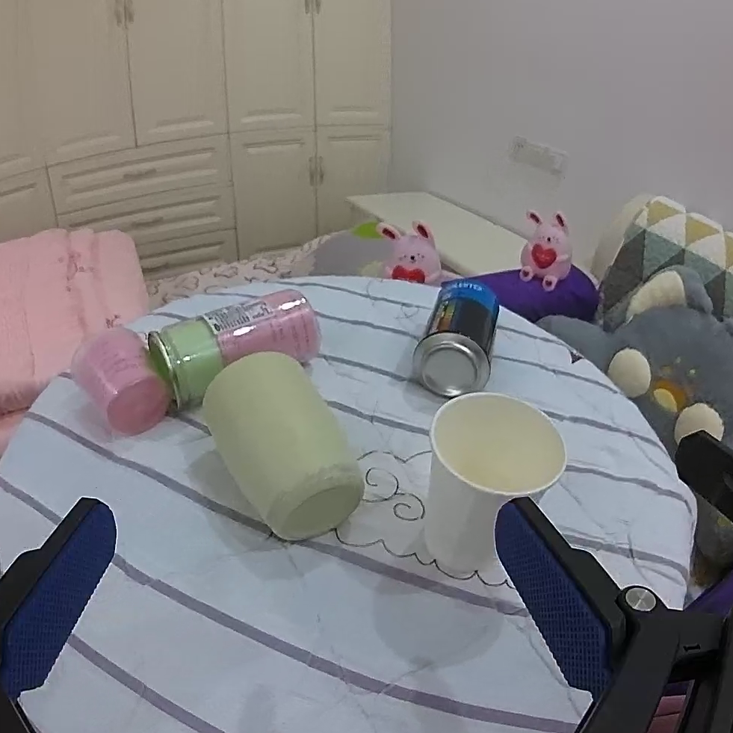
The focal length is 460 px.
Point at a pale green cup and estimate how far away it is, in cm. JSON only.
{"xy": [281, 442], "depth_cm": 25.4}
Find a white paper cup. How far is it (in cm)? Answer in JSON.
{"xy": [497, 449], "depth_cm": 23.9}
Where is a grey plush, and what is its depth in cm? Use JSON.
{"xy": [692, 351], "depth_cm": 58.9}
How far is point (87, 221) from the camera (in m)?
1.744
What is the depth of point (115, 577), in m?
0.238
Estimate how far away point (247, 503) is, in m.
0.289
